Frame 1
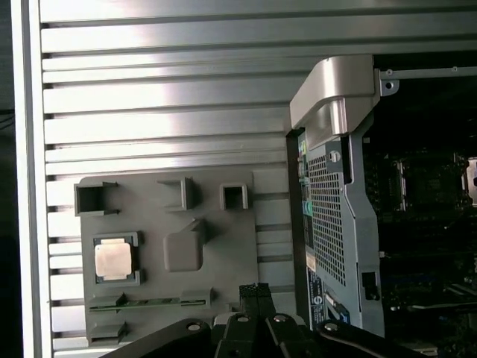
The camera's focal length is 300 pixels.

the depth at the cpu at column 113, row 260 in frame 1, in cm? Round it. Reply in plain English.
Somewhere near 35 cm.
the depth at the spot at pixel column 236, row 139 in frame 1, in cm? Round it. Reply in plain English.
That's 38 cm.
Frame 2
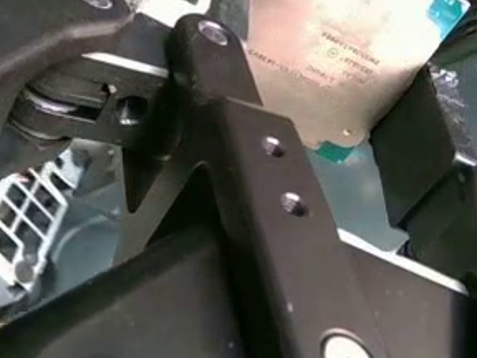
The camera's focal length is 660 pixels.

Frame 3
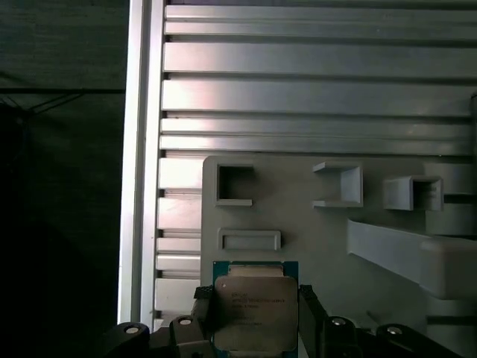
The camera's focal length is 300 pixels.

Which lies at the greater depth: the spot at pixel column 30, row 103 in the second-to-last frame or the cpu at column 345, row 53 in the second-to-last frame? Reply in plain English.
That's the cpu at column 345, row 53 in the second-to-last frame.
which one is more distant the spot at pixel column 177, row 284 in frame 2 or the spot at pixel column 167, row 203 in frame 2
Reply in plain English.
It would be the spot at pixel column 167, row 203 in frame 2.
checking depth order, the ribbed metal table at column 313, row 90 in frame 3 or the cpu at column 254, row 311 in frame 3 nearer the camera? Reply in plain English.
Closer: the cpu
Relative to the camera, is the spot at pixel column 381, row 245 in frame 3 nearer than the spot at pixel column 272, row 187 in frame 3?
yes
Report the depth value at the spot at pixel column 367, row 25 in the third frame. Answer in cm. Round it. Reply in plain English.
Estimated at 30 cm.
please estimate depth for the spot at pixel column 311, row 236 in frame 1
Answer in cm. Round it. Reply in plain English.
Somewhere near 33 cm.
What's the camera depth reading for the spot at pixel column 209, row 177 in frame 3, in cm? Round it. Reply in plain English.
About 29 cm from the camera.
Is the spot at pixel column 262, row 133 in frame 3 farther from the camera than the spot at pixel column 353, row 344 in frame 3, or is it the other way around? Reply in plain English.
The spot at pixel column 262, row 133 in frame 3, it's more distant.
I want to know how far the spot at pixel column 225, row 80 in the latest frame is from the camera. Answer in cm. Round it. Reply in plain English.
30 cm.
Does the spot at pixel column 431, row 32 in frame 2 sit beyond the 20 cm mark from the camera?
no
